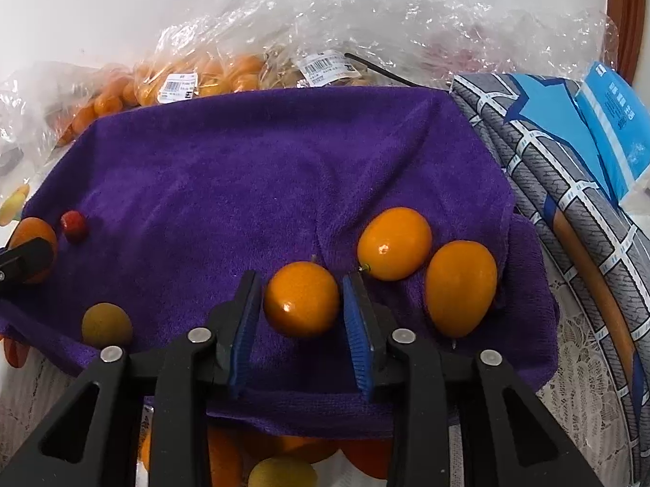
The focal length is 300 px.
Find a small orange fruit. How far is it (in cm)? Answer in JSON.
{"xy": [302, 299], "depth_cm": 10.1}
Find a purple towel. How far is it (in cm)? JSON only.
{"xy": [248, 176], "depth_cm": 19.8}
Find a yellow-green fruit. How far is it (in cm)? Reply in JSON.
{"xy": [107, 325], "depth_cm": 10.9}
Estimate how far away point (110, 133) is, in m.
0.234
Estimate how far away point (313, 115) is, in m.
0.217
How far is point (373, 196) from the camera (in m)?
0.164
